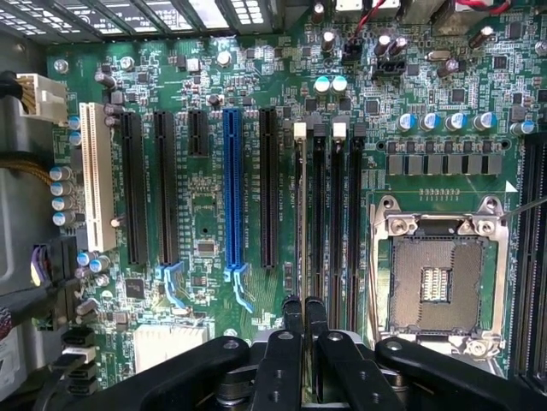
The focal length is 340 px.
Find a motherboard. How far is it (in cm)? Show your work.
Pixel: (329, 160)
Edge pixels: (54, 202), (523, 188)
Size in the image = sqrt((523 - 54)**2 + (202 - 188)**2) = 469 px
Real size ~ 27.2 cm
Depth = focal length * real size / size in the image = 340 * 27.2 / 469 = 19.7 cm
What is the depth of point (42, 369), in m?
0.214
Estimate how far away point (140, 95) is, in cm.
20.0
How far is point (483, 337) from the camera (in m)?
0.193
